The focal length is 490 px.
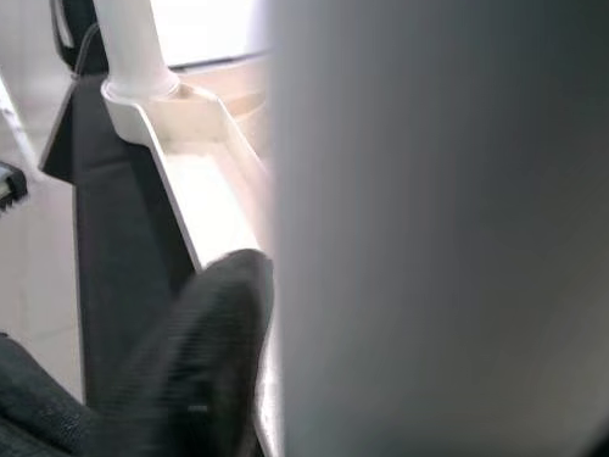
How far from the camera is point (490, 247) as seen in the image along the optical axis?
4.8 centimetres

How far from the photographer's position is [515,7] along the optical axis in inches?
1.53

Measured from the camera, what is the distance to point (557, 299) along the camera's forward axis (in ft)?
0.17

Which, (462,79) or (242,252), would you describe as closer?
(462,79)

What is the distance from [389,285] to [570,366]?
0.02m

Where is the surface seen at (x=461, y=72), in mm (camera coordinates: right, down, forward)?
(14, -14, 43)

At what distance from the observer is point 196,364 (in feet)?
0.23

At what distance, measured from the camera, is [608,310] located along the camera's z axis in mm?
51

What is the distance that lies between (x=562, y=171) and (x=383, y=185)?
1.8cm

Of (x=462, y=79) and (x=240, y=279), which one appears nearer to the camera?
(x=462, y=79)

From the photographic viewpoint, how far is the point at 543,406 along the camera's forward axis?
62 mm

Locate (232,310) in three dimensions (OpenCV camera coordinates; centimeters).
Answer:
(-1.1, 1.2, 7.5)

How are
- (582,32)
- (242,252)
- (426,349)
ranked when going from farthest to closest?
(242,252) → (426,349) → (582,32)

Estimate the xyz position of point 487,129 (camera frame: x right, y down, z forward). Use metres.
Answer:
(0.017, -0.009, 0.044)

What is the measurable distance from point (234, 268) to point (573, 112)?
0.06 metres

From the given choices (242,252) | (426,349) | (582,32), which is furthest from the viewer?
(242,252)

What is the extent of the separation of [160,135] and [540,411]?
35.1cm

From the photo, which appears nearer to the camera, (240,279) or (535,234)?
(535,234)

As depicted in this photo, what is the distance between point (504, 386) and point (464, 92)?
0.121 ft

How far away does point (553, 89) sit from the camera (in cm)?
4.0

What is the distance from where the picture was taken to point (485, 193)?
4.6cm

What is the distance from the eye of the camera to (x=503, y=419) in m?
0.07
